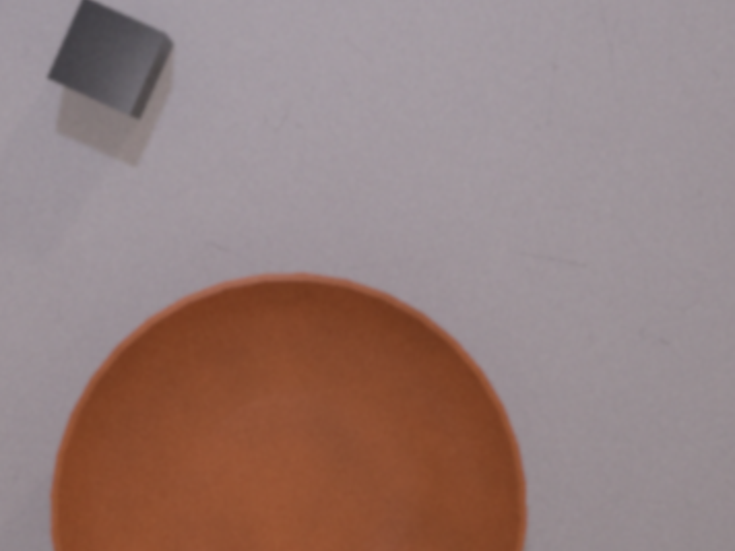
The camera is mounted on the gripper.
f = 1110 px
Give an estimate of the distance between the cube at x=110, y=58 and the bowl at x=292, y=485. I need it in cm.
20.0 cm
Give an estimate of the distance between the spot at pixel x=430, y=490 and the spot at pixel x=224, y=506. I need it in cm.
9.0 cm
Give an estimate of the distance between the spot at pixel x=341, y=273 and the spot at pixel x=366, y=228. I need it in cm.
2.3 cm
